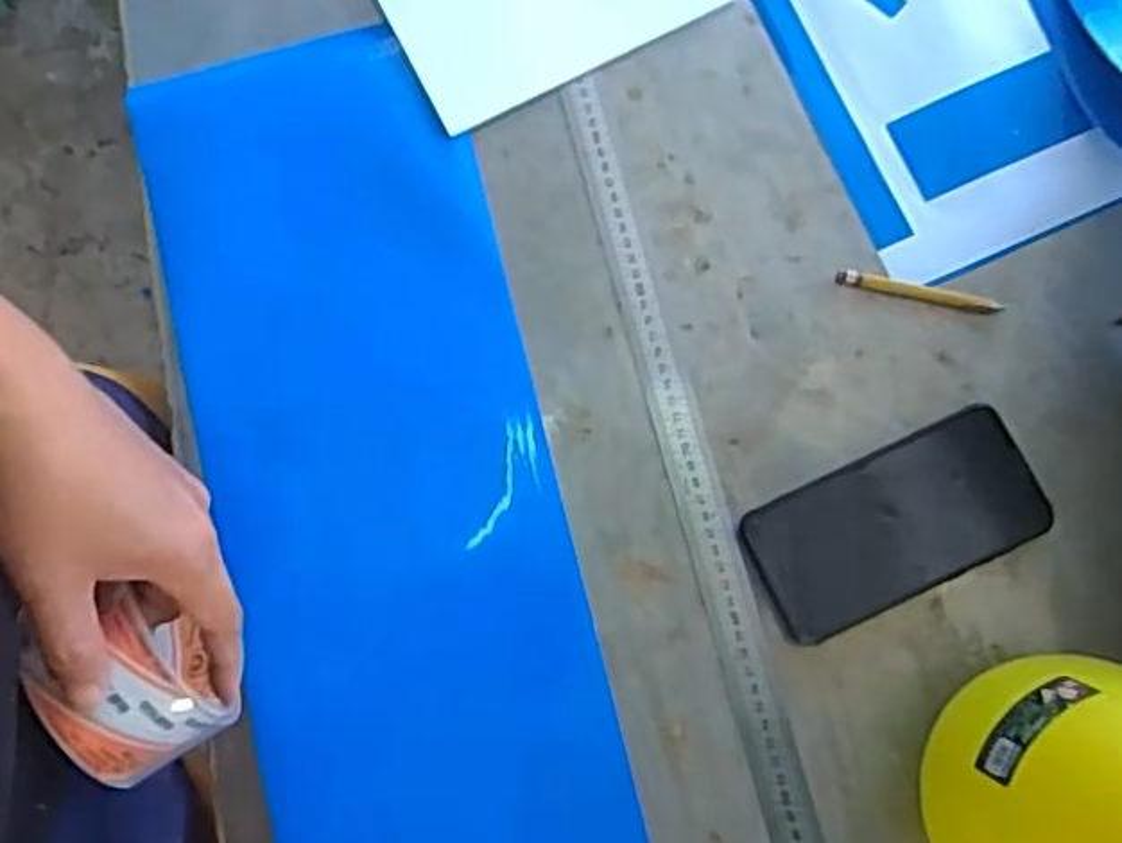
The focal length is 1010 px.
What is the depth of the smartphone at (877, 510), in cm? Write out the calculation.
Edge pixels: (762, 586), (1025, 459)
Real size parallel to the image plane: about 16.5 cm
Size in pixels = sqrt((1025 - 762)^2 + (586 - 459)^2) = 292 px
Depth = focal length * real size / size in pixels = 1010 * 16.5 / 292 = 57.1 cm
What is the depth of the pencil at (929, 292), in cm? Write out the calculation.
Edge pixels: (835, 275), (1002, 309)
Real size parallel to the image plane: about 10.1 cm
Size in pixels = sqrt((1002 - 835)^2 + (309 - 275)^2) = 170 px
Depth = focal length * real size / size in pixels = 1010 * 10.1 / 170 = 60.0 cm
